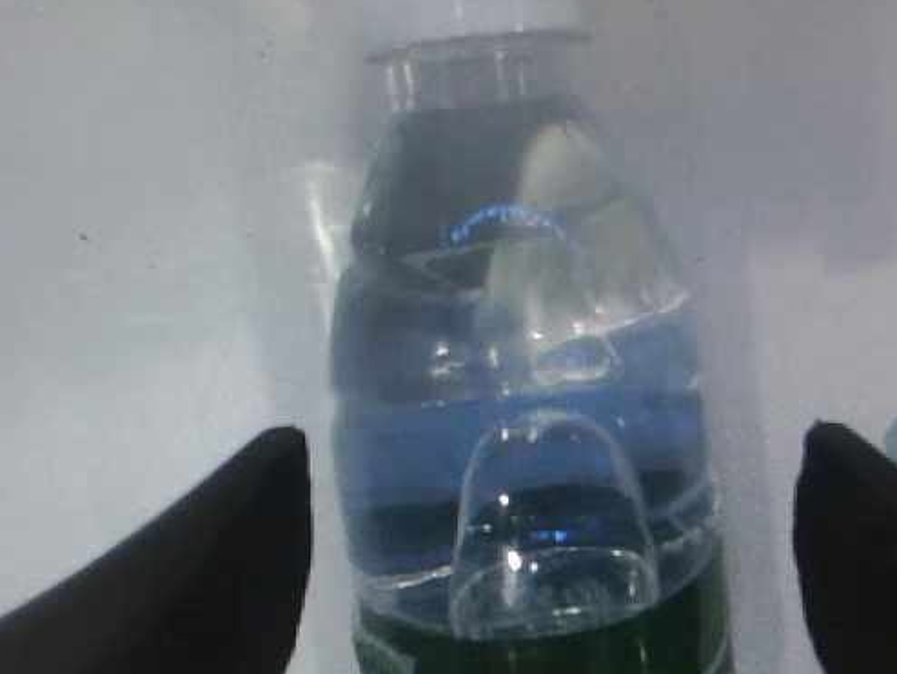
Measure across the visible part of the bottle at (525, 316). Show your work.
Real size ~ 6.7 cm
Endpoints: (333, 336), (689, 300)
Size in pixels = sqrt((689 - 333)**2 + (336 - 300)**2) = 358 px
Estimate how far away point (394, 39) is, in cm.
15.6
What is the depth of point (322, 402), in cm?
16.8
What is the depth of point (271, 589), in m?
0.10
